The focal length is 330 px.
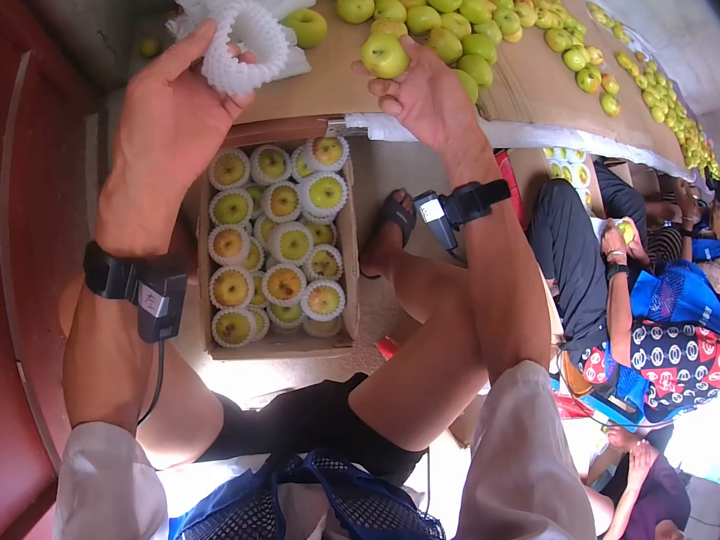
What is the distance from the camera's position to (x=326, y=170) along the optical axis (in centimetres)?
56.5

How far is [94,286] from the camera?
181 millimetres

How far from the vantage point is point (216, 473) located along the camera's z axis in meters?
0.330

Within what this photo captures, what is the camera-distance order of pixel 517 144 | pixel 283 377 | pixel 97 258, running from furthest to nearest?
pixel 283 377 → pixel 517 144 → pixel 97 258

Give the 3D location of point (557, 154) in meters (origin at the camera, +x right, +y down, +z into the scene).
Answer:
(0.598, -0.339, 0.797)

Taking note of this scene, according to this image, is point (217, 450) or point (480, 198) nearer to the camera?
point (480, 198)

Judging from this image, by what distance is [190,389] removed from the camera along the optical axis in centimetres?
36.5

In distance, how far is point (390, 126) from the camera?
0.421m

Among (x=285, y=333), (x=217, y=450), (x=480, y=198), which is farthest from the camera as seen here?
(x=285, y=333)

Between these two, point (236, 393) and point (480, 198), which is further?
point (236, 393)

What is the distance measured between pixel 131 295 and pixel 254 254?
418mm

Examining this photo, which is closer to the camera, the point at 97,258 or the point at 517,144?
the point at 97,258

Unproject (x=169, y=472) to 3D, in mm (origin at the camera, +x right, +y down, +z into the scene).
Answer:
(-236, 266, 312)

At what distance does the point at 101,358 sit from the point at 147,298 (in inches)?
3.18

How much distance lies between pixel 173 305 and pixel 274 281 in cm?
38.2

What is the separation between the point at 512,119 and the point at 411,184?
16.81 inches

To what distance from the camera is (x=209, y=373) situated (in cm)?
70.7

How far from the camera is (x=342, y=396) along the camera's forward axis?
543mm

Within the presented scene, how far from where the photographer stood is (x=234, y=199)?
0.555 metres

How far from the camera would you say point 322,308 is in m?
0.589

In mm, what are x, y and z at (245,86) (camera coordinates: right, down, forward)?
(-74, -132, 196)

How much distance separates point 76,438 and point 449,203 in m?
0.441

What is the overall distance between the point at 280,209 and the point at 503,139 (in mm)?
426
